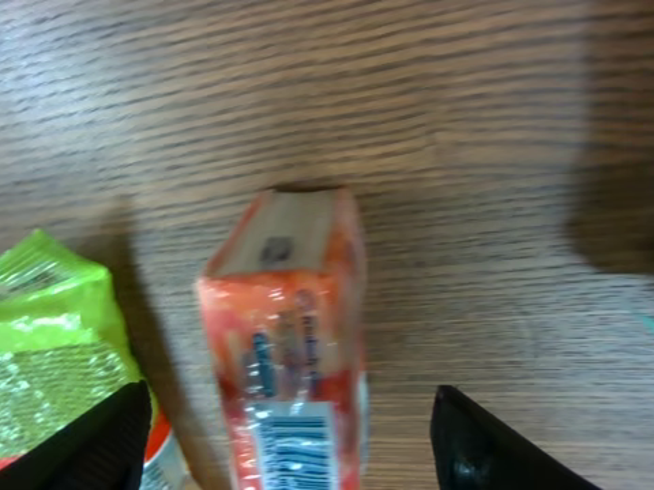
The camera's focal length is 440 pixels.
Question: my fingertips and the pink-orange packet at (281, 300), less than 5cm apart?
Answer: yes

